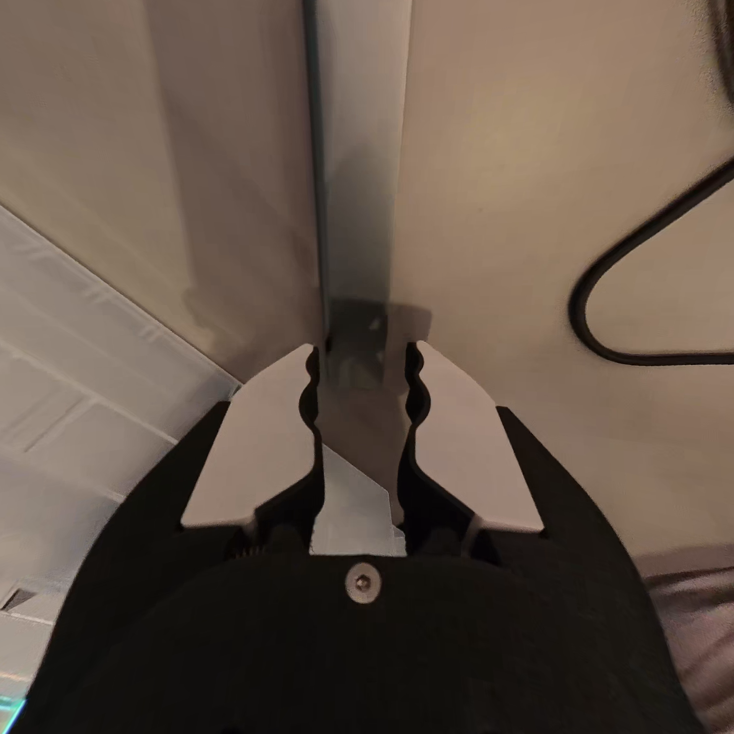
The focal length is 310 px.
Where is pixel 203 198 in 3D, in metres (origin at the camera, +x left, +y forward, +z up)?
(0.060, 0.113, 0.062)

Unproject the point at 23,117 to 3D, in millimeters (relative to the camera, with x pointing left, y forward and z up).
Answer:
(113, 101, 82)

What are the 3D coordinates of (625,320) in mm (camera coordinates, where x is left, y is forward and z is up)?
(-113, 134, 20)

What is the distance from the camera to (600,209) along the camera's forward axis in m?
0.109

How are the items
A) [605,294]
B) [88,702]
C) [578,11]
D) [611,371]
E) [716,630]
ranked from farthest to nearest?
[716,630]
[611,371]
[605,294]
[578,11]
[88,702]

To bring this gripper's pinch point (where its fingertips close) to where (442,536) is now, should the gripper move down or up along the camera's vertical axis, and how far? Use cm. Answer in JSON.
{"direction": "down", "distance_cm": 4.1}

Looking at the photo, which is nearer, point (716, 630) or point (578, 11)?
point (578, 11)

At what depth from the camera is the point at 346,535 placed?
0.163 m

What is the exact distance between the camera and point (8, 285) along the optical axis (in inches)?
4.05

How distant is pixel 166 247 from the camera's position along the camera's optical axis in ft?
0.410

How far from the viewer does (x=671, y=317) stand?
133 millimetres

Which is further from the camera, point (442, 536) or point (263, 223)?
point (263, 223)

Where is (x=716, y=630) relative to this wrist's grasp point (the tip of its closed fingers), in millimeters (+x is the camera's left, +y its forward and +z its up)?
(-335, 150, -260)

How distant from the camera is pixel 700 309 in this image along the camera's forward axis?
0.130 metres

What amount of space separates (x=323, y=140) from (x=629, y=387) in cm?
17.8

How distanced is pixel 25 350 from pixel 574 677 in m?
0.152

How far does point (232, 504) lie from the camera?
0.064 metres

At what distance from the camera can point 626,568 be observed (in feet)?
0.182

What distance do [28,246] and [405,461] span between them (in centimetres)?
15.8

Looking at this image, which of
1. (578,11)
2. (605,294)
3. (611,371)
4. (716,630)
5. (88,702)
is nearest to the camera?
(88,702)

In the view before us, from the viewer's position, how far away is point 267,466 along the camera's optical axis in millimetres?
73

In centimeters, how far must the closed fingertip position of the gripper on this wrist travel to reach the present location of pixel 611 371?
12.2

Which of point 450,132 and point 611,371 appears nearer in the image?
point 450,132

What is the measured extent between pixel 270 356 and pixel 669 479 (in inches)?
10.37

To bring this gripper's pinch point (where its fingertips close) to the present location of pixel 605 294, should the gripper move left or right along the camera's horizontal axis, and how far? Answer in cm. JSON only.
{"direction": "right", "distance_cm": 10.0}

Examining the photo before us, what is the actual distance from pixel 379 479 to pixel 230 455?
160mm

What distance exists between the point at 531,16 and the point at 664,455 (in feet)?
0.743
